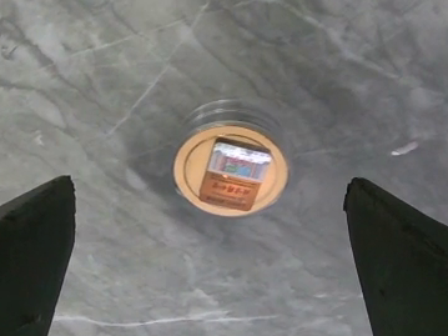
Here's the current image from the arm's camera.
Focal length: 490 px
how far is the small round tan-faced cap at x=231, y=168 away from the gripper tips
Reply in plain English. The gap between the jaw tips and the small round tan-faced cap at x=231, y=168 is about 1 cm.
